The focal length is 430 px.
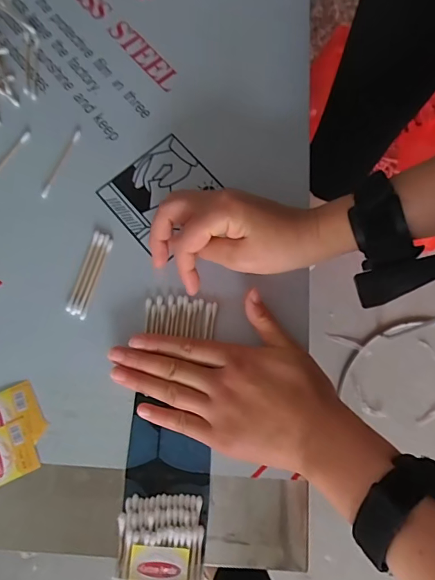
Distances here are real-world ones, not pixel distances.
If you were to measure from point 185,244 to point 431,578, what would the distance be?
0.237 metres

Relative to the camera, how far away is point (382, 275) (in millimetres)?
319

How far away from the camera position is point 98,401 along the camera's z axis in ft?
1.084

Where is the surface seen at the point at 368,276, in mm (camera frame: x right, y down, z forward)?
(114, -10, 322)

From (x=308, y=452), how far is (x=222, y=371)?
8.0cm

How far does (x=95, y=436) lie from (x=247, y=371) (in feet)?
0.415

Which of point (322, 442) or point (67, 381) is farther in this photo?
point (67, 381)

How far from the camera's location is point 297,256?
314 mm

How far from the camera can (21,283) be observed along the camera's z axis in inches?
13.93

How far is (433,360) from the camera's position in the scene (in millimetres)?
771

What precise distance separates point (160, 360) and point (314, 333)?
0.526 m

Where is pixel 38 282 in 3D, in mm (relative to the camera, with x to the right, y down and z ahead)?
(-148, -6, 354)

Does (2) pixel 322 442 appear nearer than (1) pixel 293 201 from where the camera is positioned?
Yes

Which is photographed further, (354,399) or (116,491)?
(354,399)

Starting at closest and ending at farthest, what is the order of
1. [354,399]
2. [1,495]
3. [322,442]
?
[322,442]
[1,495]
[354,399]

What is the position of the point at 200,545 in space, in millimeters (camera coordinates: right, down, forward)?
(-12, 177, 297)

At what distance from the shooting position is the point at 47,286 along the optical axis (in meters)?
0.353

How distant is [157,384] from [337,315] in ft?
1.837

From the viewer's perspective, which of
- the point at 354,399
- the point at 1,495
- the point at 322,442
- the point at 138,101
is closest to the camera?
the point at 322,442

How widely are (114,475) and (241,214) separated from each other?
212 millimetres

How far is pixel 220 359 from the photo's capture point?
1.041 feet

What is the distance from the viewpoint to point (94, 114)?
0.399 m

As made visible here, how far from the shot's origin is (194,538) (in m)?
0.295
